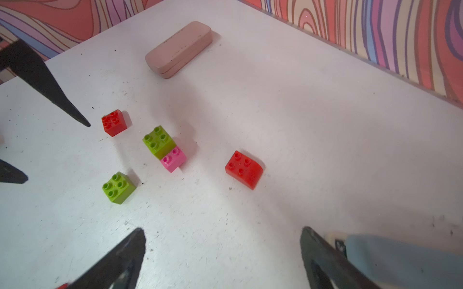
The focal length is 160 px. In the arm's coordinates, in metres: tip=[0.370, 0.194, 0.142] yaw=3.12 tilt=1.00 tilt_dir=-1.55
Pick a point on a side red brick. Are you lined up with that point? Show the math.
Side red brick: at (114, 122)
Spot straight below the gripper: (232, 241)
Gap right in the image ≈ -0.212 m
Gap up in the image ≈ 0.177 m
Image right, in the arm's axes = (cos(yaw), sin(yaw)) = (cos(3.12), sin(3.12)) = (-1.000, 0.022)
Image up, in the arm's axes = (-sin(yaw), cos(yaw)) = (-0.022, -1.000)
Move = gap right × image right + gap up × image up = -0.212 × (-1.000, 0.022) + 0.177 × (-0.022, -1.000) = (0.208, -0.182) m
Goal = tip + move = (0.370, 0.194) + (0.208, -0.182) = (0.578, 0.012) m
Distance to move = √(0.208² + (-0.182)²) = 0.276 m
Lined up (within 0.02 m)? 0.276 ≥ 0.02, so no
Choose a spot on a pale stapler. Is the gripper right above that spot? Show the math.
Pale stapler: at (401, 260)
Spot straight below the gripper: (232, 241)
Gap right in the image ≈ 0.139 m
Gap up in the image ≈ -0.013 m
Image right, in the arm's axes = (cos(yaw), sin(yaw)) = (cos(3.12), sin(3.12)) = (-1.000, 0.022)
Image up, in the arm's axes = (-sin(yaw), cos(yaw)) = (-0.022, -1.000)
Move = gap right × image right + gap up × image up = 0.139 × (-1.000, 0.022) + (-0.013) × (-0.022, -1.000) = (-0.139, 0.016) m
Goal = tip + move = (0.370, 0.194) + (-0.139, 0.016) = (0.231, 0.210) m
Distance to move = √((-0.139)² + 0.016²) = 0.140 m
Lined up (within 0.02 m)? 0.140 ≥ 0.02, so no
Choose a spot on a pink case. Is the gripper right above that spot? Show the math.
Pink case: at (179, 49)
Spot straight below the gripper: (232, 241)
Gap right in the image ≈ -0.111 m
Gap up in the image ≈ 0.351 m
Image right, in the arm's axes = (cos(yaw), sin(yaw)) = (cos(3.12), sin(3.12)) = (-1.000, 0.022)
Image up, in the arm's axes = (-sin(yaw), cos(yaw)) = (-0.022, -1.000)
Move = gap right × image right + gap up × image up = -0.111 × (-1.000, 0.022) + 0.351 × (-0.022, -1.000) = (0.103, -0.353) m
Goal = tip + move = (0.370, 0.194) + (0.103, -0.353) = (0.473, -0.159) m
Distance to move = √(0.103² + (-0.353)²) = 0.368 m
Lined up (within 0.02 m)? 0.368 ≥ 0.02, so no
